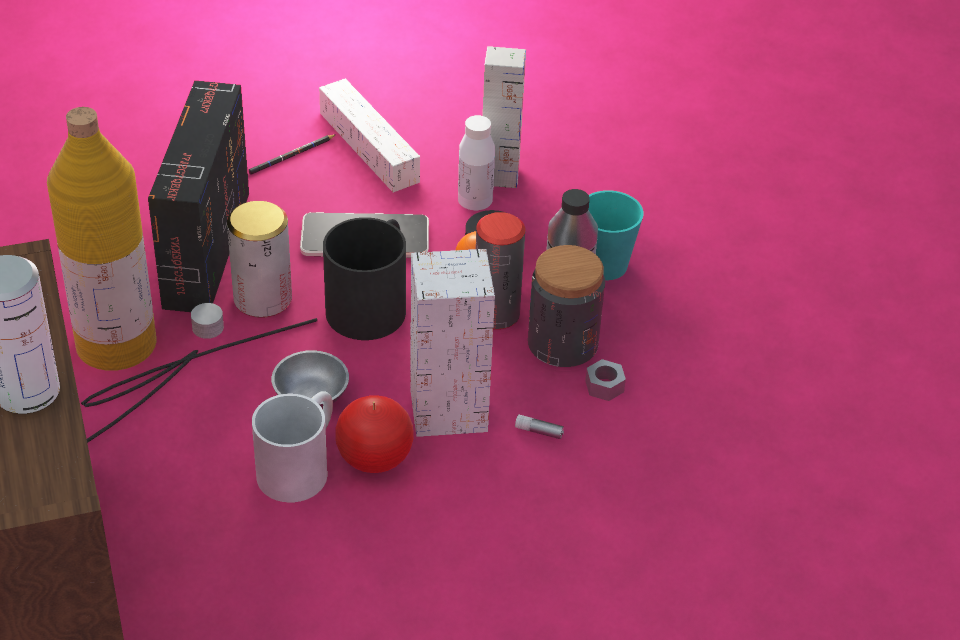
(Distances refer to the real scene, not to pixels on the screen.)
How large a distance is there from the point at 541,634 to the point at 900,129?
0.940 meters

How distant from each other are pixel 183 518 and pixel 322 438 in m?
0.162

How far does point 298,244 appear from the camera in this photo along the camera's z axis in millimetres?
2081

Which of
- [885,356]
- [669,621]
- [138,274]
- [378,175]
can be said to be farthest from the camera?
[378,175]

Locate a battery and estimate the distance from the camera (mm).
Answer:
(539, 426), 1865 mm

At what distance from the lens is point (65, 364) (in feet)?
4.896

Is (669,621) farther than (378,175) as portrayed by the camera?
No

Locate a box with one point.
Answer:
(505, 109)

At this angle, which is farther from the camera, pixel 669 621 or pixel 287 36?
pixel 287 36

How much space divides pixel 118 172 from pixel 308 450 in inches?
13.29

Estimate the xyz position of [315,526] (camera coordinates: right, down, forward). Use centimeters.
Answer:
(-16.5, 20.7, 177.3)

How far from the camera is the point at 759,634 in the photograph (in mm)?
1694

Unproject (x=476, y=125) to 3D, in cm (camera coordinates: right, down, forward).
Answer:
(-0.4, -22.7, 206.9)

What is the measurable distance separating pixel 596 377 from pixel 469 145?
345 mm

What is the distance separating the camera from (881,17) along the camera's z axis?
2466 millimetres

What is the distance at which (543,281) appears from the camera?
1.875 metres

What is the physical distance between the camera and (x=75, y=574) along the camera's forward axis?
1420 mm

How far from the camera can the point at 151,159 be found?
218.7 centimetres

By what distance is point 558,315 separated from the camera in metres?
1.888
